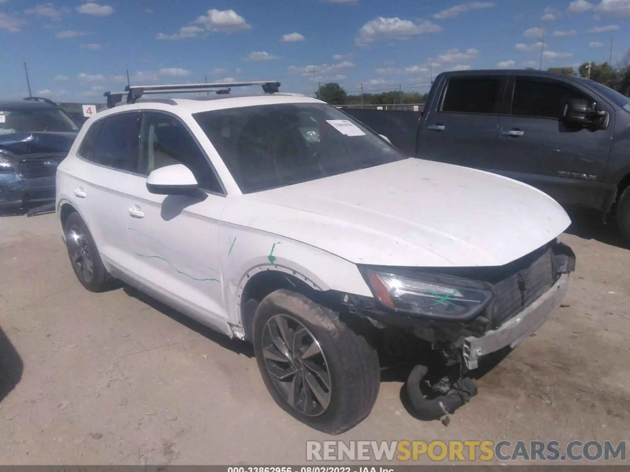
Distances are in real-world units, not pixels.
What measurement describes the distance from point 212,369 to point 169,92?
2619 mm

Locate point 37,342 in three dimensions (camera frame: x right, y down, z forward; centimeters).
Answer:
(-221, 85, 416)

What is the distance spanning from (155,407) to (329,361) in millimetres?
1338

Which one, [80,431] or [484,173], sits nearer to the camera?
[80,431]

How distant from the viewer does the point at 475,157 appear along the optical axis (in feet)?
21.2

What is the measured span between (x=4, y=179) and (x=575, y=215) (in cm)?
860

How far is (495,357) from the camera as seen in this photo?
11.3 ft

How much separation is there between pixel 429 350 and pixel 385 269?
521 millimetres

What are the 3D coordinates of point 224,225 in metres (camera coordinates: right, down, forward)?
(-0.53, -0.06, 3.03)

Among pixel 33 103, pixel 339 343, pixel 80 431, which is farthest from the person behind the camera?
pixel 33 103

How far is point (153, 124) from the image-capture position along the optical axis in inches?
152

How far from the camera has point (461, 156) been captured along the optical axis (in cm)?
658

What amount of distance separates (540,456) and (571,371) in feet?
2.82

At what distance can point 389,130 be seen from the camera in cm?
776

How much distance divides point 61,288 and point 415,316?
165 inches

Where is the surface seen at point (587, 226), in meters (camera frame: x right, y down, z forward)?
(3.45, -0.12, 6.60)

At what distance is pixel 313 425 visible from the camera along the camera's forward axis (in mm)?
2905

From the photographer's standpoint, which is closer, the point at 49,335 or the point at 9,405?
the point at 9,405

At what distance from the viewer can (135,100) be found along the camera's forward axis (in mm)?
4383

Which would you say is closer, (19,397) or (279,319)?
(279,319)

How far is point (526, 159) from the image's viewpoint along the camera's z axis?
20.0 ft

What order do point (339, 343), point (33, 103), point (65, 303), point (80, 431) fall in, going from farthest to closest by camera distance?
point (33, 103) > point (65, 303) > point (80, 431) > point (339, 343)

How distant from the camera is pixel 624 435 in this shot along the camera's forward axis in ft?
9.07
